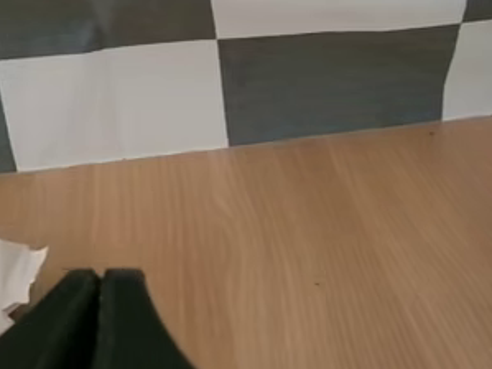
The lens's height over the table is 9.3 in.
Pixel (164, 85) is 2.1 in above the table.
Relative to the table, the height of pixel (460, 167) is 0.0 in.
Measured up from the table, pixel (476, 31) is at 2.9 in.
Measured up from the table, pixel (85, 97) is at 2.0 in.
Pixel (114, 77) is 2.5 in above the table.
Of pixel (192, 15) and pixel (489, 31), pixel (489, 31) is lower.
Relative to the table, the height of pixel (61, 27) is 4.1 in.
